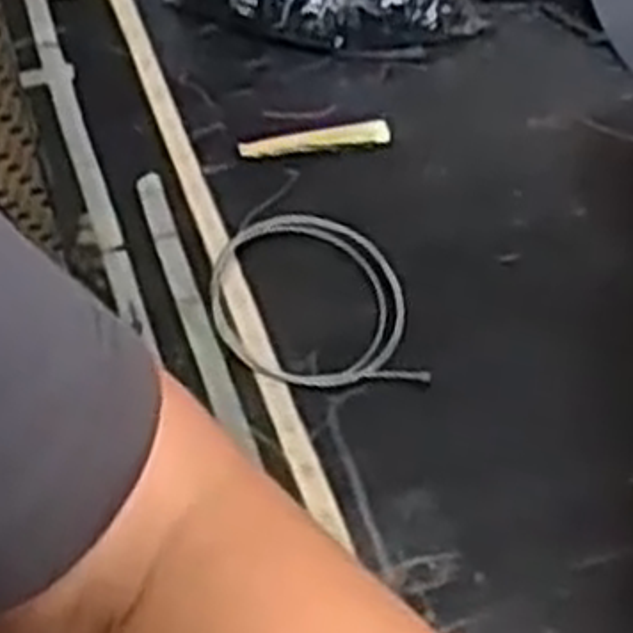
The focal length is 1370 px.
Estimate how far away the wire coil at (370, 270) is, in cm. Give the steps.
Edge pixels: (209, 303), (407, 303)
Physical span ≈ 9.5 cm
Span in pixels = 407 − 209 = 198 px
Depth = focal length × physical span ÷ span in pixels = 1370 × 9.5 ÷ 198 = 65.7 cm
